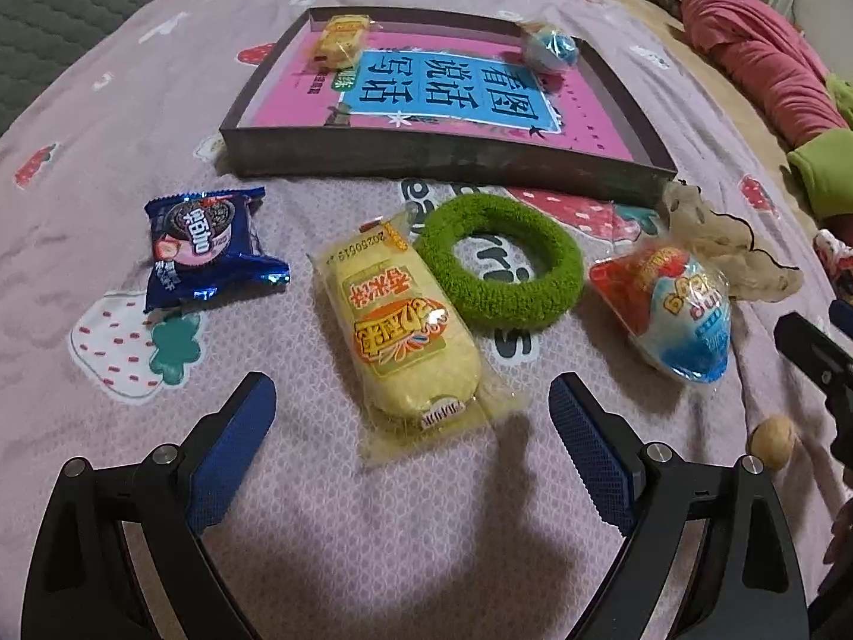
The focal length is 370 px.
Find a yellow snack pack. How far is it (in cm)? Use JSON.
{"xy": [429, 383], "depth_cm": 11.8}
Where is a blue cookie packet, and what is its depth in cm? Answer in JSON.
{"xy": [205, 244], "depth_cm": 14.5}
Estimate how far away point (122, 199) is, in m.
0.179
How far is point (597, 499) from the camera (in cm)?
7.3
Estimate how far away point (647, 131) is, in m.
0.237
